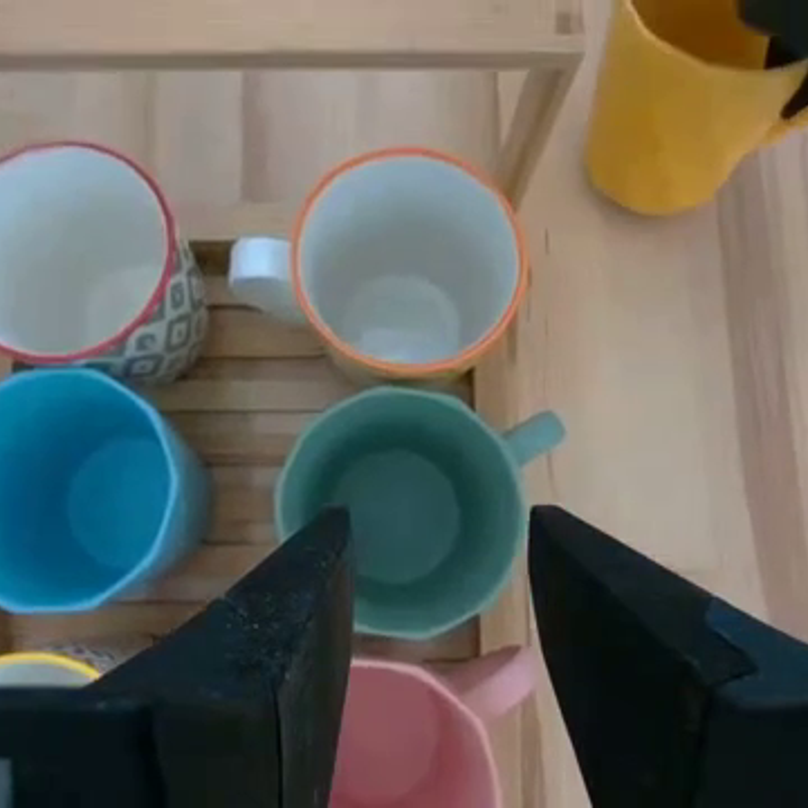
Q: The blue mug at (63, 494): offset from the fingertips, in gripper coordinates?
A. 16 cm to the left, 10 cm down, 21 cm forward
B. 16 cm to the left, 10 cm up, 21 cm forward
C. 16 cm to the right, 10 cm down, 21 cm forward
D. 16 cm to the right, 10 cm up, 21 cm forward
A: A. 16 cm to the left, 10 cm down, 21 cm forward
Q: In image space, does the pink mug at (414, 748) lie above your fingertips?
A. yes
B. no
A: B. no
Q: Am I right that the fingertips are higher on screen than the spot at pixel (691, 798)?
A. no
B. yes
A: B. yes
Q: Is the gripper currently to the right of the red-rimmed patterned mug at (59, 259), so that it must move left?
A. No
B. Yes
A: B. Yes
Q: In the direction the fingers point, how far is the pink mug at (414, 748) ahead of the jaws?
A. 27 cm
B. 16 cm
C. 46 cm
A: B. 16 cm
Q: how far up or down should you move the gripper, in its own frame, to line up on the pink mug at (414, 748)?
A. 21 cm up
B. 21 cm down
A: B. 21 cm down
